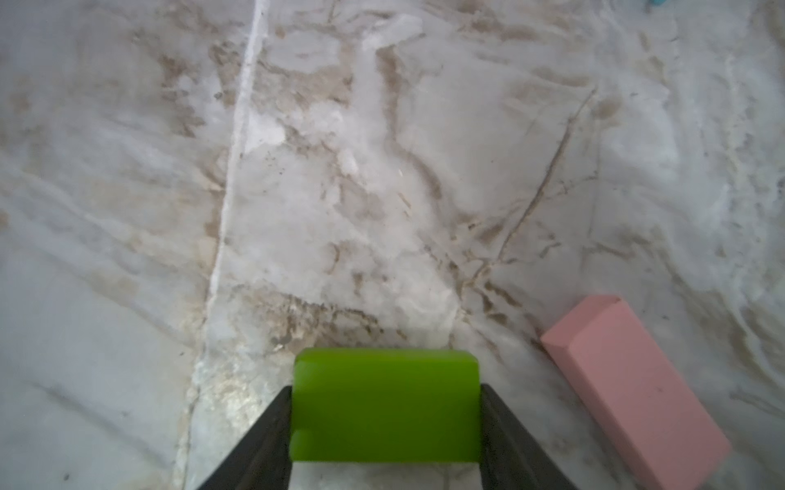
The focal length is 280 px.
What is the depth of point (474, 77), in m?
0.126
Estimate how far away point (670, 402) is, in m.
0.096
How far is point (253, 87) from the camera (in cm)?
12.1
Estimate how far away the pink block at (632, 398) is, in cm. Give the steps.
Real size ~ 3.2 cm
Edge pixels: (598, 423), (675, 368)
Apparent size = sqrt((675 - 598)**2 + (423 - 368)**2) = 95 px
Depth = focal length * real size / apparent size = 280 * 3.2 / 95 = 9.4 cm
